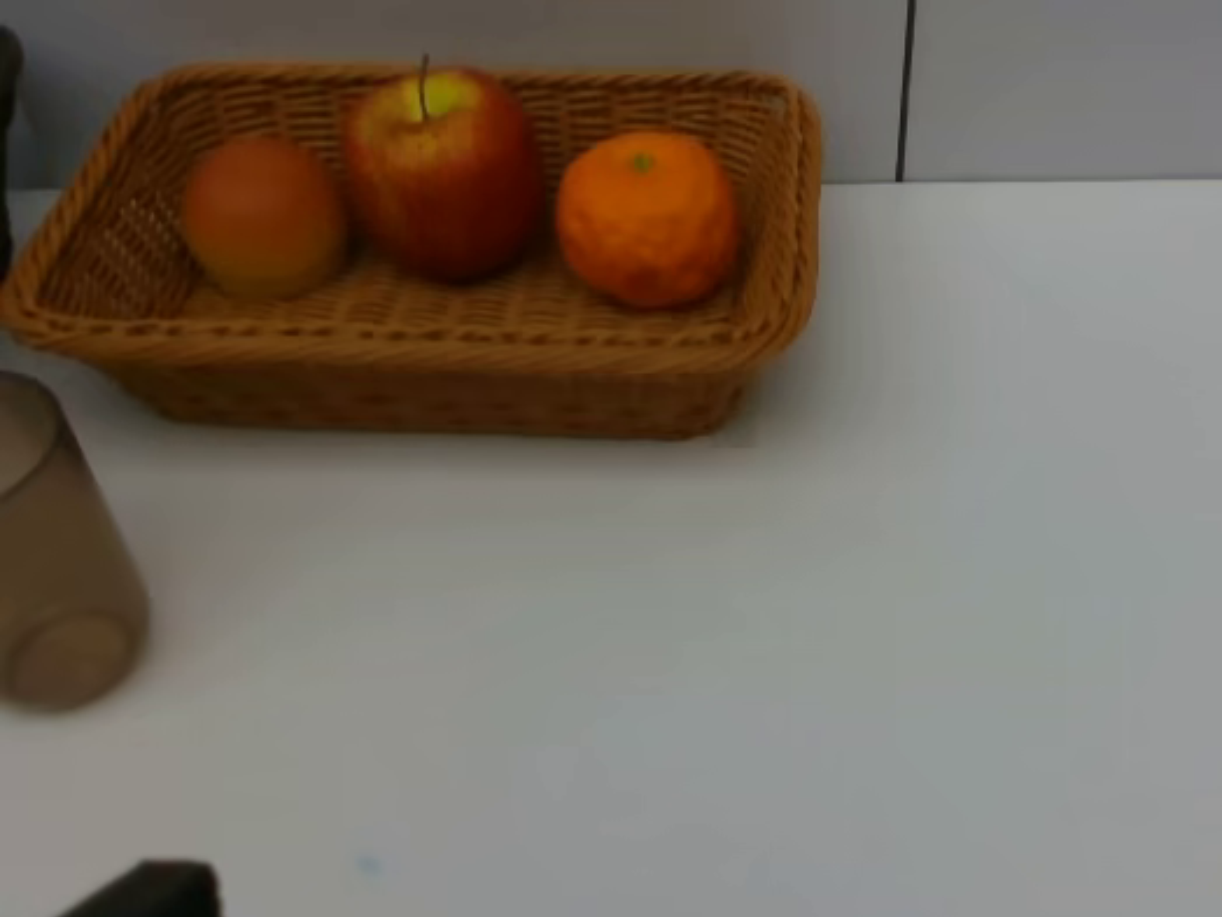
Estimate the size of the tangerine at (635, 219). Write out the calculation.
True size ≈ 7.4 cm
Edges: (558, 219), (738, 219)
Size in the image = 738 − 558 = 180 px
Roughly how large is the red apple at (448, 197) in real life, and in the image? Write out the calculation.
True size ≈ 8.3 cm
Edges: (428, 72), (462, 279)
Size in the image = √((462 − 428)² + (279 − 72)²) = 210 px
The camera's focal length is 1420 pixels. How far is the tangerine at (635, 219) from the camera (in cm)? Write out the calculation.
Distance from the camera = focal length × true size ÷ size in the image = 1420 × 7.4 ÷ 180 = 58.4 cm
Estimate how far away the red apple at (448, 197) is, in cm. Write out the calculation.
Distance from the camera = focal length × true size ÷ size in the image = 1420 × 8.3 ÷ 210 = 56.1 cm
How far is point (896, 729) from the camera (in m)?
0.47
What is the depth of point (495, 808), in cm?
45.0
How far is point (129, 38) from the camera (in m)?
0.63
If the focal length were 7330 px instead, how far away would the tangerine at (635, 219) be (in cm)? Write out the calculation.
Distance from the camera = focal length × true size ÷ size in the image = 7330 × 7.4 ÷ 180 = 301.3 cm
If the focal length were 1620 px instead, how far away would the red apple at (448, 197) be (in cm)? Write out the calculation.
Distance from the camera = focal length × true size ÷ size in the image = 1620 × 8.3 ÷ 210 = 64.0 cm
